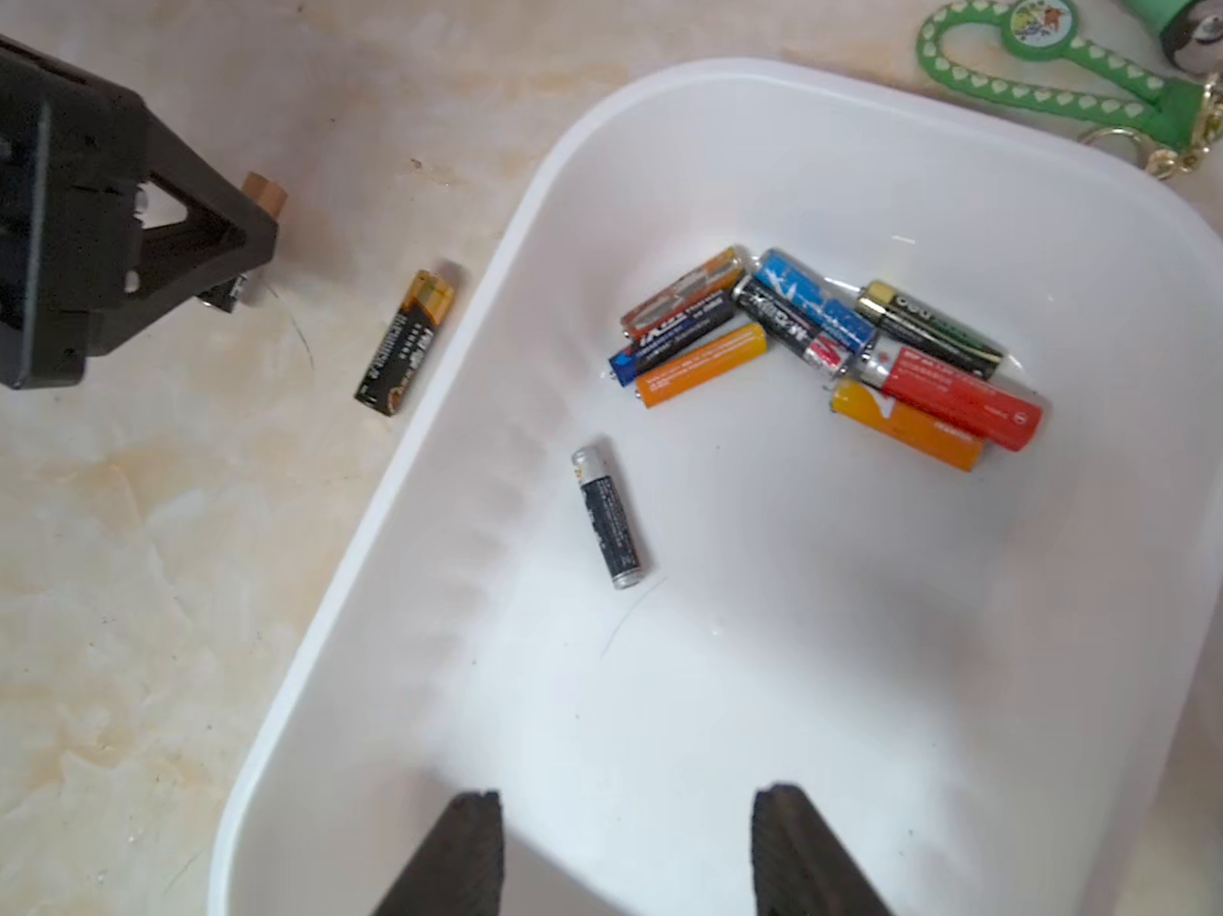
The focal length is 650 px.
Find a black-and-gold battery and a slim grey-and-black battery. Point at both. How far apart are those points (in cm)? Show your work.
Black-and-gold battery: pixel (421, 316), depth ≈ 23.2 cm
Slim grey-and-black battery: pixel (589, 465), depth ≈ 21.6 cm
Offset across the image ≈ 7.8 cm
Depth offset = 23.2 - 21.6 = 1.6 cm
Total distance = √(offset across the image² + depth offset²) = √(7.8² + 1.6²) = 8.0 cm
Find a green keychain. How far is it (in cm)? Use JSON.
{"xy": [1171, 113], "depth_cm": 20.1}
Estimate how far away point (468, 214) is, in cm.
25.0
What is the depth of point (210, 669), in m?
0.230
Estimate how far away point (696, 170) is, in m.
0.195
